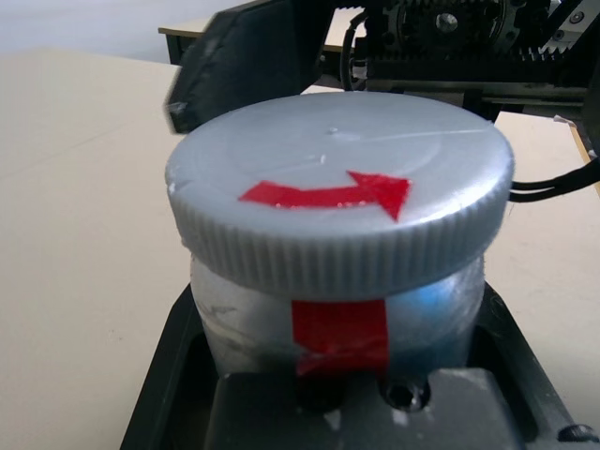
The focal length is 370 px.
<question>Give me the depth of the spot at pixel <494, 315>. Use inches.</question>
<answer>3</answer>
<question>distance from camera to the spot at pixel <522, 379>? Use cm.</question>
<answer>7</answer>
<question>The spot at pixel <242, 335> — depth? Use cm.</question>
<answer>7</answer>
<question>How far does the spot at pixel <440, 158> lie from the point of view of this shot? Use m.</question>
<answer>0.06</answer>
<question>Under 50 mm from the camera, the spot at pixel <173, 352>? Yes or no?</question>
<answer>No</answer>
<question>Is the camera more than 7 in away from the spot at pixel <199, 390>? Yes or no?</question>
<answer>No</answer>
